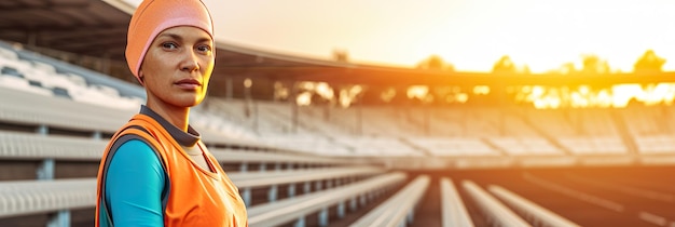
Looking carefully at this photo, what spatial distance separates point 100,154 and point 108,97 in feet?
28.6

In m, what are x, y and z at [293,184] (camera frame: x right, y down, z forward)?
(-0.49, 0.79, 7.81)

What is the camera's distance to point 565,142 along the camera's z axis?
34562 millimetres

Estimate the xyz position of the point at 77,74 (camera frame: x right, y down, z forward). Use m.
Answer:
(-5.21, -0.79, 13.94)

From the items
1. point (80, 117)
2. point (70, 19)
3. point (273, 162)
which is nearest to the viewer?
point (80, 117)

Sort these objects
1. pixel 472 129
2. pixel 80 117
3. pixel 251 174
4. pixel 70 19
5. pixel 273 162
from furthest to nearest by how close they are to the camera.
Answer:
pixel 472 129
pixel 70 19
pixel 273 162
pixel 251 174
pixel 80 117

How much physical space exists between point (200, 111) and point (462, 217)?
16.6 metres

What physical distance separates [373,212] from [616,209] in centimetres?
773

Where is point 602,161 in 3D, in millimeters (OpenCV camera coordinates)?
(11770, 2134, 30969)

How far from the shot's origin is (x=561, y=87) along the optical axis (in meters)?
31.8

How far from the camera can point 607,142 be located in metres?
34.7

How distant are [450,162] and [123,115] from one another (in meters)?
23.7

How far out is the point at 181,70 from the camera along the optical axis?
102 cm

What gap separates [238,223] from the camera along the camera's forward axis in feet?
3.44

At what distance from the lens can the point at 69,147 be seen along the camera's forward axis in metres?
3.43

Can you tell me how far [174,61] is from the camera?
1018 mm

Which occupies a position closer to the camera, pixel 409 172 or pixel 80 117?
pixel 80 117

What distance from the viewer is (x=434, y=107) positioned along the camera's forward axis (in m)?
38.1

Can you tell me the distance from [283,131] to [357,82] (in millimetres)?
3928

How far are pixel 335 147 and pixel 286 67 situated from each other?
5.97 m

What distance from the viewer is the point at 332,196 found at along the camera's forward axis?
20.7 feet

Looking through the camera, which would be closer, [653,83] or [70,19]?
[70,19]
